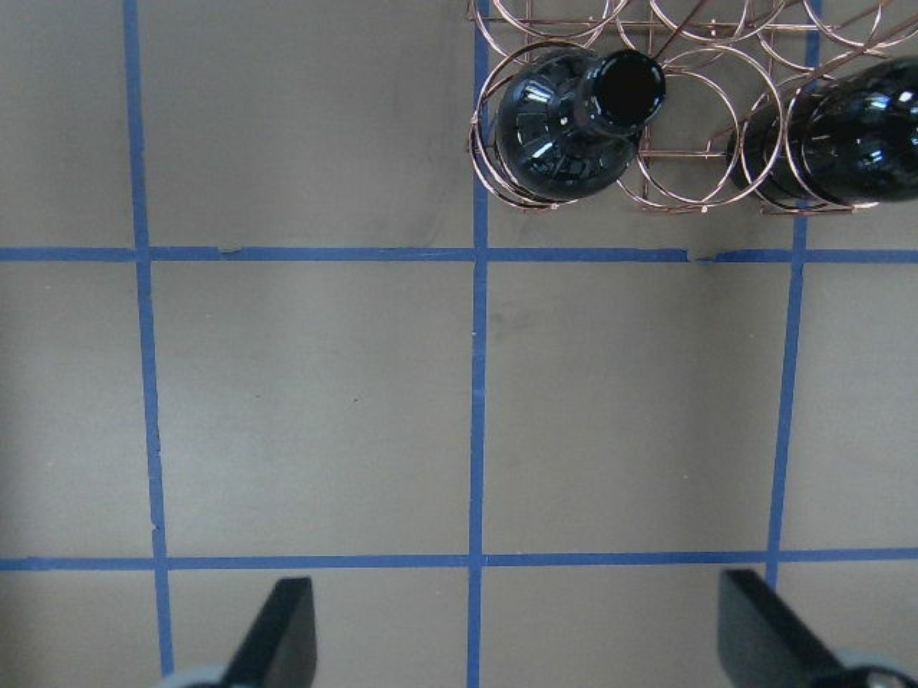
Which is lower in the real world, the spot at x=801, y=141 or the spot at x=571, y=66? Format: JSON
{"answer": "spot at x=801, y=141"}
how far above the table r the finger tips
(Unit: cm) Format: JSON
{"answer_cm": 34.2}
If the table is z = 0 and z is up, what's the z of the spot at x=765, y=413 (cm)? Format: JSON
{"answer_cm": 0.0}
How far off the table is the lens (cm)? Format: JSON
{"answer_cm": 49.0}
